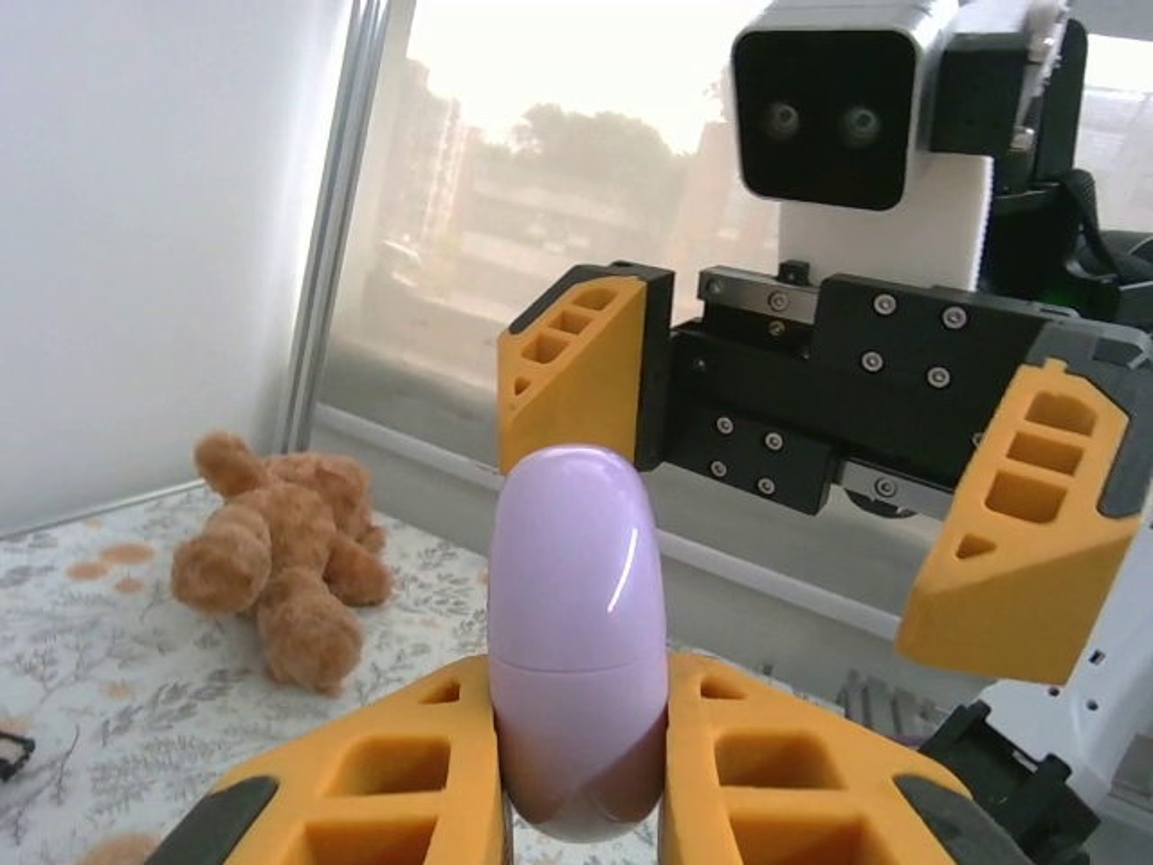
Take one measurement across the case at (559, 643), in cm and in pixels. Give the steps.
Real size ≈ 1.9 cm
Endpoints: (489, 648), (666, 637)
Apparent size = √((666 - 489)² + (648 - 637)²) = 177 px
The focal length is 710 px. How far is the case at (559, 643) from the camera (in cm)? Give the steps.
Depth = focal length · real size / apparent size = 710 · 1.9 / 177 = 7.6 cm
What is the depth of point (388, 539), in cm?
78.2
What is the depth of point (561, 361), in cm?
17.0
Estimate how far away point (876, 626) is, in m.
0.779
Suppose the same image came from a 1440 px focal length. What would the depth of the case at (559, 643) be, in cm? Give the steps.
Depth = focal length · real size / apparent size = 1440 · 1.9 / 177 = 15.5 cm
